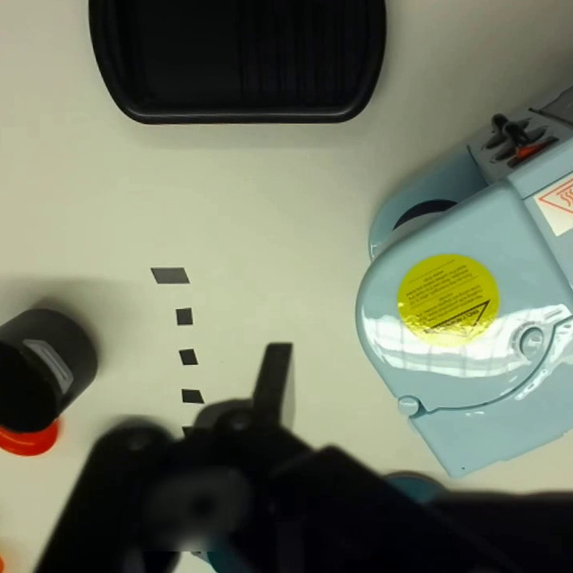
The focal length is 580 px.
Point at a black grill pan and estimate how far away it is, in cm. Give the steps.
Pixel: (236, 107)
Edges: (97, 62), (382, 62)
Size in pixels = 382 − 97 = 285 px
Physical size ≈ 25.9 cm
Distance = focal length × physical size ÷ size in pixels = 580 × 25.9 ÷ 285 = 52.7 cm
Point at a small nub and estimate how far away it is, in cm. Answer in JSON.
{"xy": [408, 406], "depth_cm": 40.7}
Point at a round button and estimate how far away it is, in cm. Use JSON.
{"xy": [532, 342], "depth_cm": 37.6}
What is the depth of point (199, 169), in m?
0.57
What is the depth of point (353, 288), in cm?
60.0
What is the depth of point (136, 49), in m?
0.54
